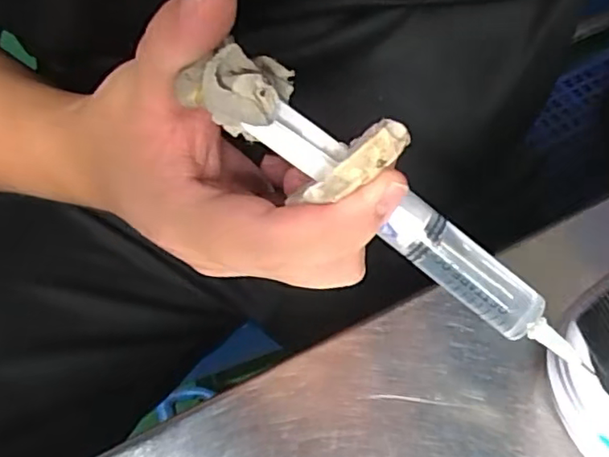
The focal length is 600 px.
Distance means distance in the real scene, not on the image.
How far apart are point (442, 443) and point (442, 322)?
0.047 metres

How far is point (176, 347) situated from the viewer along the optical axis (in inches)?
15.00

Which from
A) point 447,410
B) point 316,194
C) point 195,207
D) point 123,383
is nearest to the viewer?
point 316,194

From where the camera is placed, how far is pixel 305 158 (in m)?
0.184

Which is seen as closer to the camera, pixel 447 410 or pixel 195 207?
pixel 195 207

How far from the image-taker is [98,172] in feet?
0.695

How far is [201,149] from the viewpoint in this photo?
0.652 feet

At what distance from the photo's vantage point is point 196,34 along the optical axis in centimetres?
16.4

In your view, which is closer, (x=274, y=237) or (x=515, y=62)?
(x=274, y=237)

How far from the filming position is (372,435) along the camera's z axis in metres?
0.223

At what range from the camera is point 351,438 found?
0.224 m

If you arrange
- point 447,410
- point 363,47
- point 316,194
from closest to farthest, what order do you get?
1. point 316,194
2. point 447,410
3. point 363,47

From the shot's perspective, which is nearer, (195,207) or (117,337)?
(195,207)

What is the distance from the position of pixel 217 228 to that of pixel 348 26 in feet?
0.489

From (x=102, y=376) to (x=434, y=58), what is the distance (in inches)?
10.00

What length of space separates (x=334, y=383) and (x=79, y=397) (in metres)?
0.176

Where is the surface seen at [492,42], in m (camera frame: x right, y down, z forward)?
(0.096, -0.095, 0.304)

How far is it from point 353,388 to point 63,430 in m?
0.182

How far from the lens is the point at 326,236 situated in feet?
0.536

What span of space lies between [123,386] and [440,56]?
0.256 m

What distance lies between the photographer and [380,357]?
0.239 metres

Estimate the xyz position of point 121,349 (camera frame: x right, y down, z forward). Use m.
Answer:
(-0.108, 0.072, 0.363)

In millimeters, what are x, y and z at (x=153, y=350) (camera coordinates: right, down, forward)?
(-92, 74, 374)
